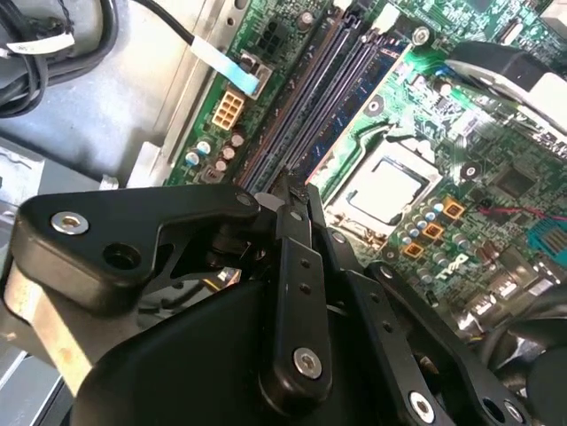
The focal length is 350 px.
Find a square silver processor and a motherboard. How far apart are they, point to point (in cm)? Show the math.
Square silver processor: pixel (392, 182), depth ≈ 21.1 cm
Motherboard: pixel (431, 148), depth ≈ 20.4 cm
Gap in the image plane ≈ 2.8 cm
Depth gap = 21.1 − 20.4 = 0.7 cm
Distance = √(gap in the image plane² + depth gap²) = √(2.8² + 0.7²) = 2.9 cm
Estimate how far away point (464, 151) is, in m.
0.205
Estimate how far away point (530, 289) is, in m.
0.221
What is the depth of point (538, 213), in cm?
22.9
